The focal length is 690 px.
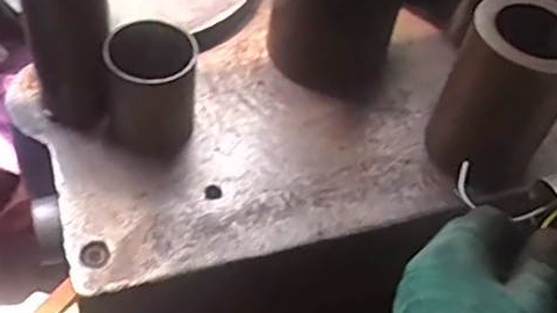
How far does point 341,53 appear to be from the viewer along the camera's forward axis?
0.62 meters

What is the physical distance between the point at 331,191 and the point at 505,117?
14.4 centimetres

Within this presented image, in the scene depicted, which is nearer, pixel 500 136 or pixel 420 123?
pixel 500 136

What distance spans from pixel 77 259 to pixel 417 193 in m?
0.27

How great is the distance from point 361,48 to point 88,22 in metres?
0.24

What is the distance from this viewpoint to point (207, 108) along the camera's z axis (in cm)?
59.2

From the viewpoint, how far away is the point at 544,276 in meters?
0.40

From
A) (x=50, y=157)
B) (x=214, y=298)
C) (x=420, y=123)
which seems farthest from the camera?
(x=214, y=298)

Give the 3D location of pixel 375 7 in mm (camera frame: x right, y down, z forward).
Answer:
(85, -132, 603)

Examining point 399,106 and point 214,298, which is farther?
point 214,298

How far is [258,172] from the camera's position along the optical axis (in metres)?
0.56

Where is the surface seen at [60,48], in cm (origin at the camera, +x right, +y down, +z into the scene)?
(-16.1, -8.0, 49.8)

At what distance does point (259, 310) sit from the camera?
0.79 meters

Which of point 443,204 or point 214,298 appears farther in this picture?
point 214,298

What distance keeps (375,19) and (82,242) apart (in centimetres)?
31.4

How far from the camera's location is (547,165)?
605 mm

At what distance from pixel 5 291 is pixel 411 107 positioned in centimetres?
62.8

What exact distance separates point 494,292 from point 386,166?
0.20 m

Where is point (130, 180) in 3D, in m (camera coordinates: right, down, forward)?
(-0.118, 0.019, 0.542)

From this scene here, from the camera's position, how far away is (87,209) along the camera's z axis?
51.6 centimetres

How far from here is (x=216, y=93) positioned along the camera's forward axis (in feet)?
1.99

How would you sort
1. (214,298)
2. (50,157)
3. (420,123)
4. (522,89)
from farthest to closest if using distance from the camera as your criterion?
(214,298)
(420,123)
(50,157)
(522,89)

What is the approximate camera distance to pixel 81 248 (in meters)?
0.50
